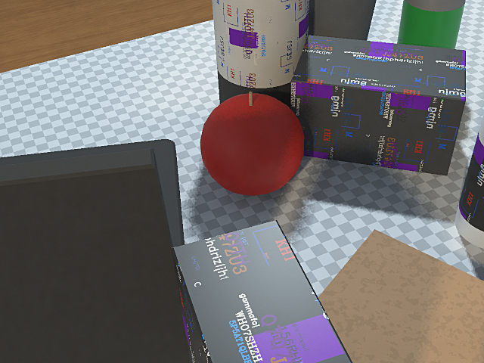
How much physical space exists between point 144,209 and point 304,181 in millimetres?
272

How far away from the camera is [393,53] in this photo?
18.49 inches

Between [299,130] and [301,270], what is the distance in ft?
0.805

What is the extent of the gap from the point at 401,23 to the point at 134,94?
0.247 metres

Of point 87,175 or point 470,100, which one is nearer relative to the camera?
point 87,175

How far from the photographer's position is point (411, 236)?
42.4 cm

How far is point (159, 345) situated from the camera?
313 mm

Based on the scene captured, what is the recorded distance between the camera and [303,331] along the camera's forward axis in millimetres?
181

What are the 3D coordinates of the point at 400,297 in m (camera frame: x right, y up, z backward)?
(0.092, -0.068, -0.358)

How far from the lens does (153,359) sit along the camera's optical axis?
328 mm

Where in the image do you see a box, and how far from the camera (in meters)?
[380, 103], 0.440 meters

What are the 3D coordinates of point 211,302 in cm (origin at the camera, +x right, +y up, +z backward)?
(-0.9, -3.8, -19.0)

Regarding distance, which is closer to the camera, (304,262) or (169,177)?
(304,262)

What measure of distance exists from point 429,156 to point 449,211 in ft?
0.149

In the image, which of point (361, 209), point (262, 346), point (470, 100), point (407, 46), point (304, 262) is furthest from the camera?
point (470, 100)

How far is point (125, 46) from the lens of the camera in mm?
633

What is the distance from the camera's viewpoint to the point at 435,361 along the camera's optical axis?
32.7 centimetres

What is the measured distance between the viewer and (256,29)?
46.0 centimetres
